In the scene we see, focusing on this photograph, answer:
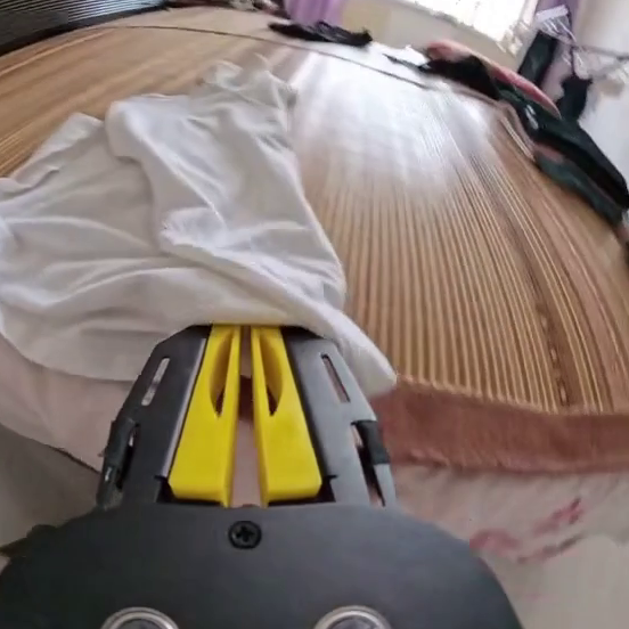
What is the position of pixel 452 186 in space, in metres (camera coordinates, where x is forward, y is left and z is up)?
(0.494, -0.240, 0.206)

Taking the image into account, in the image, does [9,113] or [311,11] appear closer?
[9,113]

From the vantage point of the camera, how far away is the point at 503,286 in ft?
1.210

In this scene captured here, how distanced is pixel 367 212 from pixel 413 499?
30.6 cm

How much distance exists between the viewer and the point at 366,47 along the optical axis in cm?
120.7

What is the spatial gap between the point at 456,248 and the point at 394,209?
0.307 ft

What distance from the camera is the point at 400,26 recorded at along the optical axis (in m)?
3.004

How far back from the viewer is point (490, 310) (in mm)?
334

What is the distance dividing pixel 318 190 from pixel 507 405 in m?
0.311

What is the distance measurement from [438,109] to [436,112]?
0.032 m

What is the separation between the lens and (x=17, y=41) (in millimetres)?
623

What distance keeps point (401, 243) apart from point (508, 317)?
0.151 m

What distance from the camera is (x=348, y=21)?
3.010 metres

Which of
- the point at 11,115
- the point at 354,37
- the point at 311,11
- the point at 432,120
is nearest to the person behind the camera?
the point at 11,115

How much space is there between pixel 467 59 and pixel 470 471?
1.487m

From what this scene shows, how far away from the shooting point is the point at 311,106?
0.544m

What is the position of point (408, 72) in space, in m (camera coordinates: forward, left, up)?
(1.002, -0.406, 0.901)

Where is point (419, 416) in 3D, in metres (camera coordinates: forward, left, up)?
(0.246, -0.085, -0.080)

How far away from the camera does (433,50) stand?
1236mm

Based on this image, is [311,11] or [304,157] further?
[311,11]

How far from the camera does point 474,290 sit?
34.7 centimetres

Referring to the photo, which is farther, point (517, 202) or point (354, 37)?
point (354, 37)

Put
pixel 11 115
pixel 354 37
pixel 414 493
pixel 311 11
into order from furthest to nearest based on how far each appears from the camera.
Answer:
pixel 311 11
pixel 354 37
pixel 11 115
pixel 414 493
